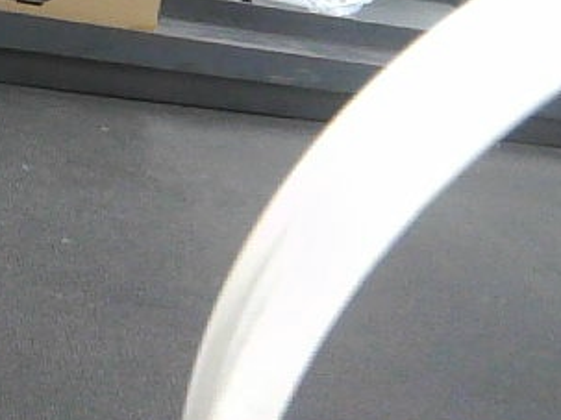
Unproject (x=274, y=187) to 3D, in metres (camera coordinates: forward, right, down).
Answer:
(0.894, -0.005, -0.022)

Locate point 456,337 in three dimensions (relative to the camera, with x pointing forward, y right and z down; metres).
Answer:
(0.716, 0.133, 0.098)

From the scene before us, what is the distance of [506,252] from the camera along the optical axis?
34.21 inches

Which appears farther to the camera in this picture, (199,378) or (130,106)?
(130,106)

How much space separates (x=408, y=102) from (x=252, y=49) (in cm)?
90.6

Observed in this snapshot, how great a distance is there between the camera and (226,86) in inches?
38.65

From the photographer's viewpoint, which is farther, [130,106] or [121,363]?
[130,106]

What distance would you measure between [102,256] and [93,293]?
0.161ft

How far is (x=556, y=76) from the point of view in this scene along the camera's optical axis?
0.091m

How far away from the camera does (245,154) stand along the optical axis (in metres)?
0.908

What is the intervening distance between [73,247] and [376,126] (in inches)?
24.02

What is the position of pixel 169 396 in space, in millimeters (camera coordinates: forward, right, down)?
(575, -70, 118)

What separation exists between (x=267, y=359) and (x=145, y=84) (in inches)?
35.07

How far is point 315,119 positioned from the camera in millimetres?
1069

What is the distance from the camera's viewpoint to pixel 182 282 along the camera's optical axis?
26.83 inches

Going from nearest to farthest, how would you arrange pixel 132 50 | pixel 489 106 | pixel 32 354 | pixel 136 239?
1. pixel 489 106
2. pixel 32 354
3. pixel 136 239
4. pixel 132 50

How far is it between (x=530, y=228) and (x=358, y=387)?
1.228 feet

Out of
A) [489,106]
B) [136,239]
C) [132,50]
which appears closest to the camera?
[489,106]

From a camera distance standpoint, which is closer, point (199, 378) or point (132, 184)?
point (199, 378)

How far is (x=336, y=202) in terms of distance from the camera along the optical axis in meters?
0.090

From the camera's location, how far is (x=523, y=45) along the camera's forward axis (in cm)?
9.0

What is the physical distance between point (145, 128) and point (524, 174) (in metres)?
0.427

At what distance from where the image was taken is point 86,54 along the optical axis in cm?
91.2
